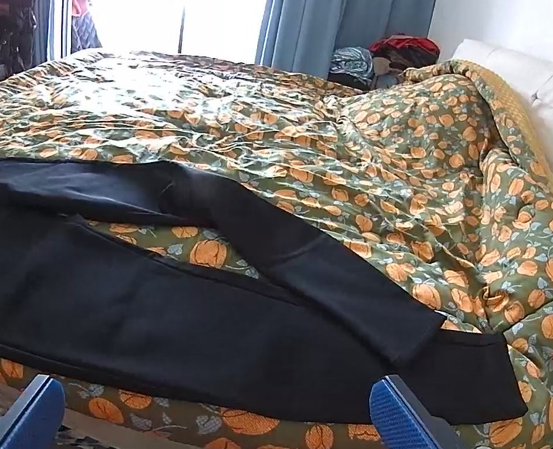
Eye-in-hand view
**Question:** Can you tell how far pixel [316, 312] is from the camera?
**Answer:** Roughly 16.7 inches

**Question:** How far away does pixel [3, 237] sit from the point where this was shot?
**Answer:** Roughly 15.7 inches

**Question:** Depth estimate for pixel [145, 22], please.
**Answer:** Roughly 112.7 inches

